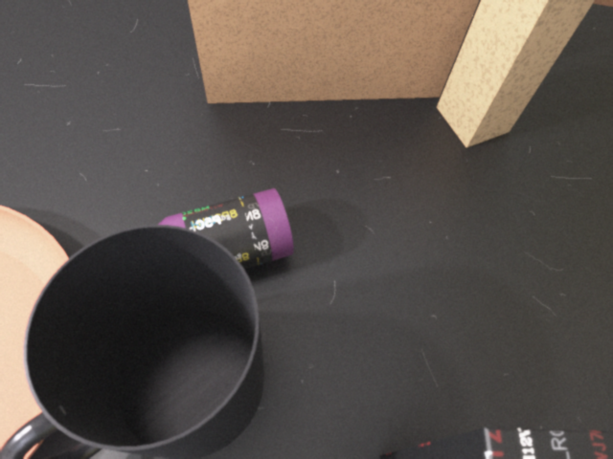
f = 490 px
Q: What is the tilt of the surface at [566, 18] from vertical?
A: around 0°
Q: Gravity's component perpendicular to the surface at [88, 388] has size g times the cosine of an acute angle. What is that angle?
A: around 89°
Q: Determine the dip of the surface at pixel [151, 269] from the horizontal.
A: around 89°
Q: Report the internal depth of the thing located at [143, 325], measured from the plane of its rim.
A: around 11.7 centimetres
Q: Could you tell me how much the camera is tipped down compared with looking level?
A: around 62°
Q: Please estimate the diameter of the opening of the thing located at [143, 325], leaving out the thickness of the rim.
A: around 9.2 centimetres
